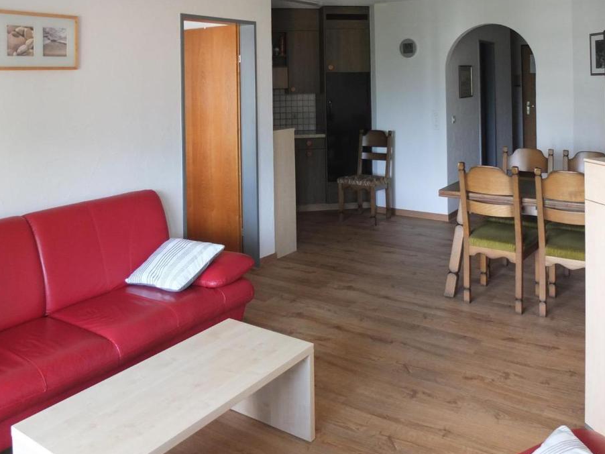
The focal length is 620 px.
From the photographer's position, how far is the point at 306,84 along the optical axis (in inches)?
277

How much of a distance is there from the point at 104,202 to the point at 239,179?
1.68 m

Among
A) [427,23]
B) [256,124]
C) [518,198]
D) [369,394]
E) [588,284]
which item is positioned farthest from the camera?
[427,23]

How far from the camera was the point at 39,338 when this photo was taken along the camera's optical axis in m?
2.74

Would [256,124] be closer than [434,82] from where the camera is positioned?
Yes

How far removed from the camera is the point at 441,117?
21.8ft

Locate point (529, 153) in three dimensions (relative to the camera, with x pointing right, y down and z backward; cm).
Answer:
(182, -59, -495)

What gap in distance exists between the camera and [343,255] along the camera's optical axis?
18.1 ft

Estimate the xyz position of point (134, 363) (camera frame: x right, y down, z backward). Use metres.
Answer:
(-0.79, 0.64, -2.93)

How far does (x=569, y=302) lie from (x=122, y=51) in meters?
3.34

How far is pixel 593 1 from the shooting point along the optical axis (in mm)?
5492

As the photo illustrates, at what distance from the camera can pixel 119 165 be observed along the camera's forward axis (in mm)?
3835

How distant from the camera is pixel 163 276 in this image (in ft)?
11.0

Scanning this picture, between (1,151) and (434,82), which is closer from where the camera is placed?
(1,151)

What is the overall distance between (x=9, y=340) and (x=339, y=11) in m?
5.34

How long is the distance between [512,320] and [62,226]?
2735mm

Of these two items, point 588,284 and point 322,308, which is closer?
point 588,284

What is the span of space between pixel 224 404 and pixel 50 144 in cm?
202

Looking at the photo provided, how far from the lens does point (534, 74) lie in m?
8.50

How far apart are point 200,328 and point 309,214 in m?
4.06

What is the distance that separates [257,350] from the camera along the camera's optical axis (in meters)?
2.56

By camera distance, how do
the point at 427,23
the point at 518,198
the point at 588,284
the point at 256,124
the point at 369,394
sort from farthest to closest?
the point at 427,23 → the point at 256,124 → the point at 518,198 → the point at 369,394 → the point at 588,284

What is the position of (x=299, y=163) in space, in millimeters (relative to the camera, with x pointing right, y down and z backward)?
(-35, -736, -7212)
